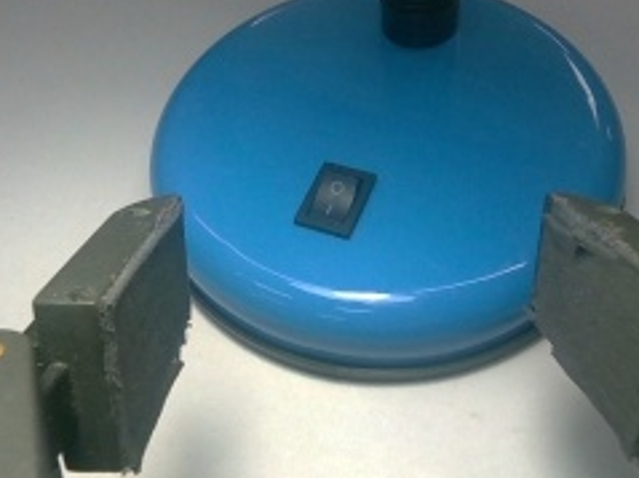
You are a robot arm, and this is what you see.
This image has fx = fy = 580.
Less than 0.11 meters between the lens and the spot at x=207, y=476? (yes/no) no
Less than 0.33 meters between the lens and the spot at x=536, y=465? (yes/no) yes
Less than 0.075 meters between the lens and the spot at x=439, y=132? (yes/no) no
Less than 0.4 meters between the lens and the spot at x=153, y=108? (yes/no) yes
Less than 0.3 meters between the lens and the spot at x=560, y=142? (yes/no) yes
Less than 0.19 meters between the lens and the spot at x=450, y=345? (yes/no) yes
